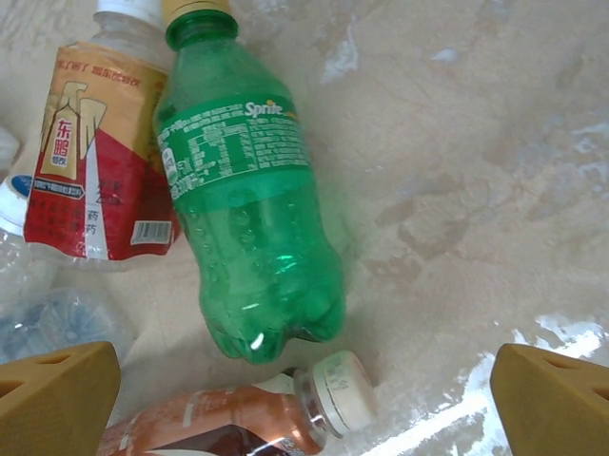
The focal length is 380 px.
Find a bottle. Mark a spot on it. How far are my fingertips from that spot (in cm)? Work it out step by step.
Where the fingertips would meet: at (304, 360), depth ~ 9.4 cm
Bottle: at (235, 156), depth ~ 13.4 cm
Ahead = object depth - fingertip depth = 13.4 - 9.4 = 4.0 cm
Right of the fingertips ~ -2.5 cm
Down from the fingertips ~ -5.9 cm
Straight-line distance = sqrt(ahead**2 + right**2 + down**2) = sqrt(4.0**2 + (-2.5)**2 + (-5.9)**2) = 7.6 cm
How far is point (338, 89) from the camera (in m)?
0.181
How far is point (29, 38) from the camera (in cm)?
24.2
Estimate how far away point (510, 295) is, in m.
0.161
